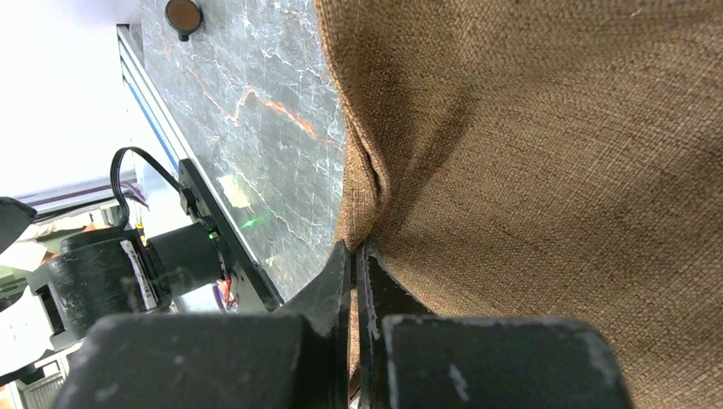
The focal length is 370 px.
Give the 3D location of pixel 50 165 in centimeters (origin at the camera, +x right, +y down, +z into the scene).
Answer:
(-46.5, -6.0, 54.9)

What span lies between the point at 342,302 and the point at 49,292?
1.071 feet

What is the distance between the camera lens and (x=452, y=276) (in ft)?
0.487

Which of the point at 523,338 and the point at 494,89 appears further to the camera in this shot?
the point at 494,89

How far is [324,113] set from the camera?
0.196 meters

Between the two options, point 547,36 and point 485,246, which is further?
point 485,246

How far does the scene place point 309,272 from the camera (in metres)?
0.266

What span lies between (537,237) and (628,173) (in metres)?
0.033

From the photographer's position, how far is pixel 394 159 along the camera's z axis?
0.143 meters

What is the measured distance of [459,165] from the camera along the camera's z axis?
132 millimetres

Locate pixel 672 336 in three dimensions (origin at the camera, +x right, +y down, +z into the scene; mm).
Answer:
(87, 36, 101)

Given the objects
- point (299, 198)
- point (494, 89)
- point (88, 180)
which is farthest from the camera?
point (88, 180)

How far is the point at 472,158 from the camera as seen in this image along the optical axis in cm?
12.7

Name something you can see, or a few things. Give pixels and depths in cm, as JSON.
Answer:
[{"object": "napkin", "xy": [554, 169], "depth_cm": 11.0}]

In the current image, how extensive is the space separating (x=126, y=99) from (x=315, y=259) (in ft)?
1.511

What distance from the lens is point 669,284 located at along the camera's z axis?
98 millimetres

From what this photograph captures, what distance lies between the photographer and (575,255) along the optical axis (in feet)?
0.371

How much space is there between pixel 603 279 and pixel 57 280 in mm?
347
